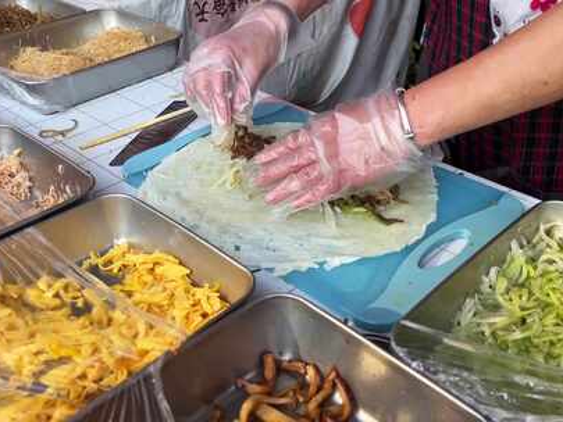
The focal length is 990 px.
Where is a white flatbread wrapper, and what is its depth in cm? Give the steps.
Position in the image: (267, 229)
Edges: (142, 190), (420, 235)
Apparent span = √((420 − 142)² + (235 − 190)²) = 282 px
Physical span ≈ 30.7 cm
Distance = focal length × physical span / apparent span = 990 × 30.7 / 282 = 107.8 cm
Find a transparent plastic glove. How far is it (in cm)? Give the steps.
Position in the image: (339, 154)
Edges: (257, 183), (402, 132)
Apparent span = √((402 − 257)² + (183 − 132)²) = 154 px
Physical span ≈ 15.9 cm
Distance = focal length × physical span / apparent span = 990 × 15.9 / 154 = 102.2 cm
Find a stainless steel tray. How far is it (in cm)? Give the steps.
Position in the image: (145, 236)
Edges: (39, 222), (250, 275)
Apparent span = √((250 − 39)² + (275 − 222)²) = 218 px
Physical span ≈ 22.6 cm
Distance = focal length × physical span / apparent span = 990 × 22.6 / 218 = 102.6 cm
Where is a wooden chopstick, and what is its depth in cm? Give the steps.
Position in the image: (135, 128)
Edges: (79, 147), (192, 108)
Apparent span = √((192 − 79)² + (147 − 108)²) = 120 px
Physical span ≈ 14.5 cm
Distance = focal length × physical span / apparent span = 990 × 14.5 / 120 = 119.6 cm
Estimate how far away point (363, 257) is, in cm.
102.5
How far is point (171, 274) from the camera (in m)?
0.983
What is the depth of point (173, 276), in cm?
98.1
